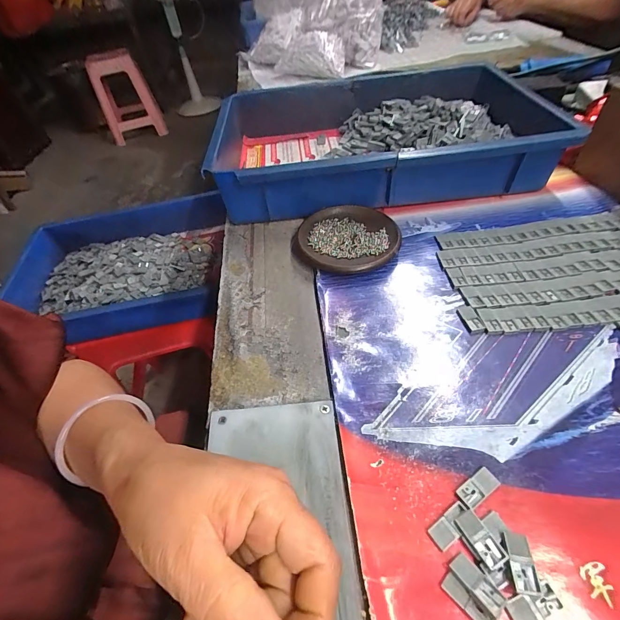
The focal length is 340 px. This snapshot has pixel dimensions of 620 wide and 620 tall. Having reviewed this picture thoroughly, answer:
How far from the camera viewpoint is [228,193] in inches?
15.52

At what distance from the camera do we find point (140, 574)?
280 mm

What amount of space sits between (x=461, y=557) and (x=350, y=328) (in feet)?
0.586

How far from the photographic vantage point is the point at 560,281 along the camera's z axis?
1.069ft

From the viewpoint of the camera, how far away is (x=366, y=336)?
0.304 m

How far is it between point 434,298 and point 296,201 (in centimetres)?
19.6

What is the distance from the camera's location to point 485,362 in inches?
10.99

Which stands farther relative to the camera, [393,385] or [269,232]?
[269,232]

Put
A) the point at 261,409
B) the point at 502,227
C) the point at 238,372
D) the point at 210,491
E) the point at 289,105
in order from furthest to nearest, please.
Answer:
the point at 289,105 > the point at 502,227 > the point at 238,372 > the point at 261,409 > the point at 210,491

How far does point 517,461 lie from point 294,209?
333 millimetres

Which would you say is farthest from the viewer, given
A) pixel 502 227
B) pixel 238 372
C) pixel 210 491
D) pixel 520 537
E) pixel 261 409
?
pixel 502 227

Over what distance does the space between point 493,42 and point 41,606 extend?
1.290m

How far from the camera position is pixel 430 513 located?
21.2 centimetres

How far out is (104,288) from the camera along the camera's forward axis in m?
0.592

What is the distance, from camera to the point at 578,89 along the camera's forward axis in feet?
1.837

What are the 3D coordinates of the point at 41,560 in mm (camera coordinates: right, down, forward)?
(-153, 143, 193)

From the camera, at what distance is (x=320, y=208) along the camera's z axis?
41.5 cm

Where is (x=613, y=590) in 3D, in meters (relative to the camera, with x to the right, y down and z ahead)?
(0.164, 0.152, 0.183)

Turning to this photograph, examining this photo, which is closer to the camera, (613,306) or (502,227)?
(613,306)

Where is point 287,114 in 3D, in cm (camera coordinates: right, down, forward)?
(-4.0, -34.7, 59.9)

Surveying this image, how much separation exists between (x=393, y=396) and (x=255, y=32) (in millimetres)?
1189

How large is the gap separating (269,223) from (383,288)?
0.179m

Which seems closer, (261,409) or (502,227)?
(261,409)
